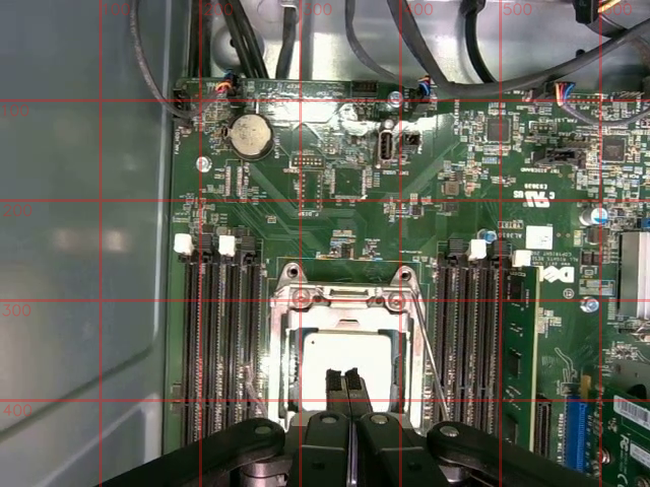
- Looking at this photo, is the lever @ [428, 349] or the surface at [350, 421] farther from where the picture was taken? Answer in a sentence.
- For the lever @ [428, 349] versus the surface at [350, 421], the deeper object is the lever @ [428, 349].
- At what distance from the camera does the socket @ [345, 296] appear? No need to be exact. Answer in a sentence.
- From where the picture was taken, the socket @ [345, 296] is about 20 cm away.
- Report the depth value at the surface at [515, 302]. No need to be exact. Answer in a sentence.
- The estimated depth of the surface at [515, 302] from the camera is 19 cm.
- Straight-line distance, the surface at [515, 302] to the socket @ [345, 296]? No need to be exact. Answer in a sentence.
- The vector from the surface at [515, 302] to the socket @ [345, 296] has a length of 8 cm.
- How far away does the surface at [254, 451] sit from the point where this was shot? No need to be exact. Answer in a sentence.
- Relative to the camera, the surface at [254, 451] sits at a depth of 10 cm.
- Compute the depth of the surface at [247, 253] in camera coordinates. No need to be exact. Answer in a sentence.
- From the lens, the surface at [247, 253] is about 19 cm away.
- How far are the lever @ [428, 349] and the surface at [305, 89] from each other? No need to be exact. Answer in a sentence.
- Going straight from the lever @ [428, 349] to the surface at [305, 89] covers 14 cm.
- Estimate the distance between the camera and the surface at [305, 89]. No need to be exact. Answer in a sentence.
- Relative to the camera, the surface at [305, 89] sits at a depth of 20 cm.
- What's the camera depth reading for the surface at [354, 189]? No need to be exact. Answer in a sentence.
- The depth of the surface at [354, 189] is 20 cm.
